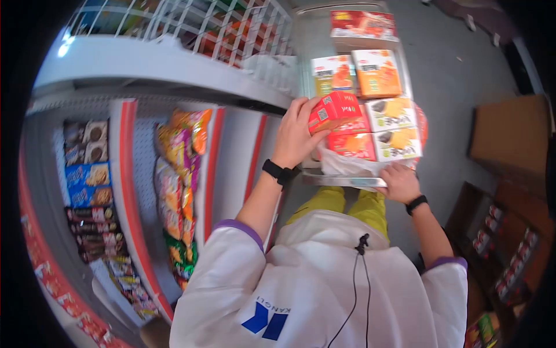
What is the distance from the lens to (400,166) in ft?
1.291

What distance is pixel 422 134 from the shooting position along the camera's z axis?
430mm

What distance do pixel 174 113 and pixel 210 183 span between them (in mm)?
316

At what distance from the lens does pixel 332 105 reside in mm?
269

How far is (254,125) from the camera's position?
86.4 centimetres

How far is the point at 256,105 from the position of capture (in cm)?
146.6

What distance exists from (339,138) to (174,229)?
27.52 inches

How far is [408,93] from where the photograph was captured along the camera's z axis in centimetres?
44.9

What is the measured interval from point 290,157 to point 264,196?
0.291ft

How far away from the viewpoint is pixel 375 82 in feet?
1.334

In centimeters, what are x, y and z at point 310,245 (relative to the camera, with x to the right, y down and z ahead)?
(3.8, 12.6, 31.9)

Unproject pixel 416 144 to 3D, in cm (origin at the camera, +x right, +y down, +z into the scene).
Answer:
(37.9, -10.2, 42.6)

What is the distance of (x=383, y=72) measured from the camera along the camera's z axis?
392 mm

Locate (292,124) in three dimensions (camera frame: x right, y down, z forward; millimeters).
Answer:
(4, -99, 317)

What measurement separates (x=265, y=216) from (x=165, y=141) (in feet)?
1.392

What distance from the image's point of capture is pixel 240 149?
88.6 centimetres

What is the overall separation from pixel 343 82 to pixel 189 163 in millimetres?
553
